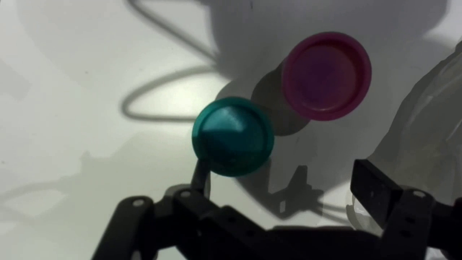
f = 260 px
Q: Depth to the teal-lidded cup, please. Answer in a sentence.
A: The scene depth at the teal-lidded cup is 16.9 centimetres.
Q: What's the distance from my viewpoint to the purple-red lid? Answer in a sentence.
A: Relative to the camera, the purple-red lid sits at a depth of 16.1 centimetres.
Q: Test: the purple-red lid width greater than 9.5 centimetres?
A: nope
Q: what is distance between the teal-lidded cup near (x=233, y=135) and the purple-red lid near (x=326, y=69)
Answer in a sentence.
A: From the teal-lidded cup near (x=233, y=135) to the purple-red lid near (x=326, y=69) it is 7.0 centimetres.
